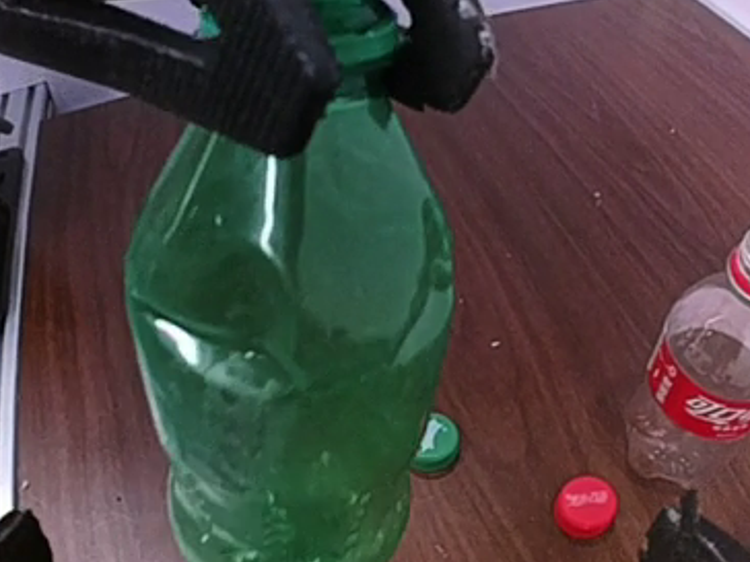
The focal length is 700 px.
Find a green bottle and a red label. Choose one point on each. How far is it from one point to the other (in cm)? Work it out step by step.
Green bottle: pixel (289, 281), depth ≈ 10.3 cm
Red label: pixel (713, 418), depth ≈ 25.2 cm
Offset across the image ≈ 18.3 cm
Depth offset = 25.2 - 10.3 = 14.9 cm
Distance = √(offset across the image² + depth offset²) = √(18.3² + 14.9²) = 23.6 cm
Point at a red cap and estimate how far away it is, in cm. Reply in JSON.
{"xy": [586, 501], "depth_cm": 29.9}
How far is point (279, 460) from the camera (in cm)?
11.5
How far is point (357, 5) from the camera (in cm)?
10.2
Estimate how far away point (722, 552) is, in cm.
7.2
